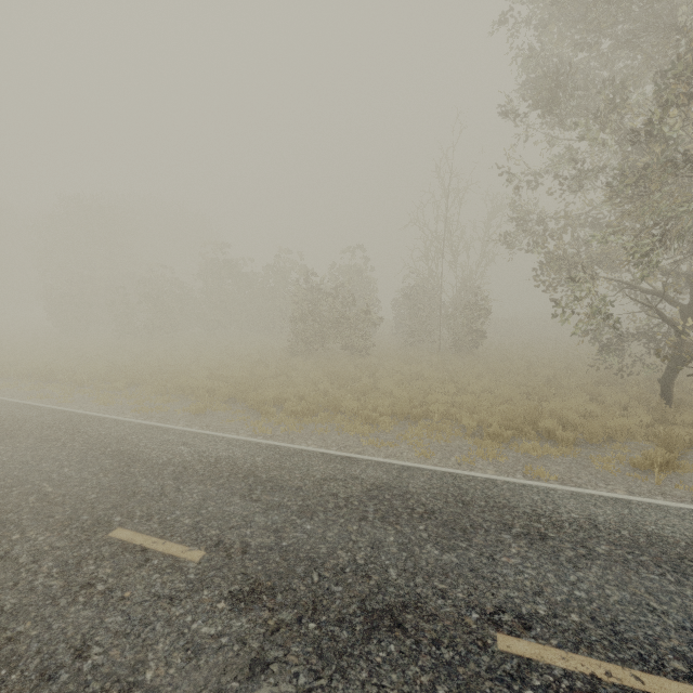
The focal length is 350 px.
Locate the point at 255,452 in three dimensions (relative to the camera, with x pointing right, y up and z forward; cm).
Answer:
(-200, -231, 757)

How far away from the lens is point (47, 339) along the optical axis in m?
22.9

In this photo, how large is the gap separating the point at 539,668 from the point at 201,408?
31.7 feet

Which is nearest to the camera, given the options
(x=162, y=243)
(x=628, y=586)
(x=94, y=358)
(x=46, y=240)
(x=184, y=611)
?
(x=184, y=611)

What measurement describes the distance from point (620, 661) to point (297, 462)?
528cm

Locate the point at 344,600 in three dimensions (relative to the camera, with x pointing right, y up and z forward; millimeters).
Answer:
(-18, -2795, 3814)

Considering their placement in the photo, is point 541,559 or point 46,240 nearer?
point 541,559

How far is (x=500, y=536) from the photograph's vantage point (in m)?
4.91

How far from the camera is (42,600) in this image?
12.4ft

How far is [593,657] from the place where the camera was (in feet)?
10.6

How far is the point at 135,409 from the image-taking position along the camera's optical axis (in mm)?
10492

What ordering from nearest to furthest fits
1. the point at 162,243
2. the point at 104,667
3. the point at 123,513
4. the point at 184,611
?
1. the point at 104,667
2. the point at 184,611
3. the point at 123,513
4. the point at 162,243

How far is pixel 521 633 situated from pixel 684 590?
2249 millimetres

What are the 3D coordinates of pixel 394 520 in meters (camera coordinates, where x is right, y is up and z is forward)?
(0.73, -2.62, 5.23)

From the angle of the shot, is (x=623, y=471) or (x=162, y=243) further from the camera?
(x=162, y=243)

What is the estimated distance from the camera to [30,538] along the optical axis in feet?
15.5

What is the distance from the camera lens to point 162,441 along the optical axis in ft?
26.3

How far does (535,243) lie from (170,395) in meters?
14.2

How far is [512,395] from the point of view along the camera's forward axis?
12.0 meters

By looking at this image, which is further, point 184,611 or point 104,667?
point 184,611

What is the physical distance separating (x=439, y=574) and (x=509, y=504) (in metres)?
2.22

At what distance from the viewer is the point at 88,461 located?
6.89 meters
